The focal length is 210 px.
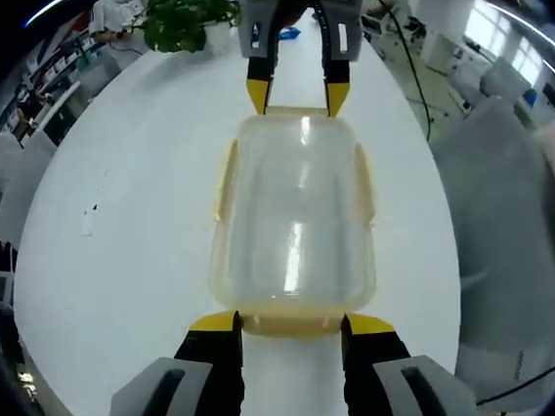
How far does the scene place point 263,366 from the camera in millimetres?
162

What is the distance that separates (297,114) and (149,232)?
23.0 centimetres

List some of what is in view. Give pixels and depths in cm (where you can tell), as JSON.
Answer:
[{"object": "white table", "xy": [117, 226], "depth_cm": 24.7}, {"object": "clear plastic food container", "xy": [293, 216]}, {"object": "potted green plant", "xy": [191, 16]}, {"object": "end latch", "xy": [288, 325], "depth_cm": 10.5}]

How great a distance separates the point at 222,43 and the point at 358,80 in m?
0.41

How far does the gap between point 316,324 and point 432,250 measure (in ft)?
0.65

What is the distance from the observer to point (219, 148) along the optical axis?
0.29 meters

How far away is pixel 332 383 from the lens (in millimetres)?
148

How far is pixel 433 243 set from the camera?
0.677ft

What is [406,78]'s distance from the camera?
179.6 cm

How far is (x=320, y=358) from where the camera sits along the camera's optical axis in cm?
16.3

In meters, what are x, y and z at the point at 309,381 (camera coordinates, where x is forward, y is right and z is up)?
(0.151, 0.029, -0.173)

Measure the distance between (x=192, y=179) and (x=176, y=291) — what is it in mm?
151

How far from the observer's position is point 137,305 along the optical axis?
0.636ft

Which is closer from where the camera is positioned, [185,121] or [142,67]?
[185,121]

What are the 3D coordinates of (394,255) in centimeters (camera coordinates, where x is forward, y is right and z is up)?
(20.6, 13.3, -5.4)

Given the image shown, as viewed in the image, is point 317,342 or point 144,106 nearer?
point 317,342

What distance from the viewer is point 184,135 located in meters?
0.32

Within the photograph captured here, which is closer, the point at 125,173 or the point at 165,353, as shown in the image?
the point at 165,353
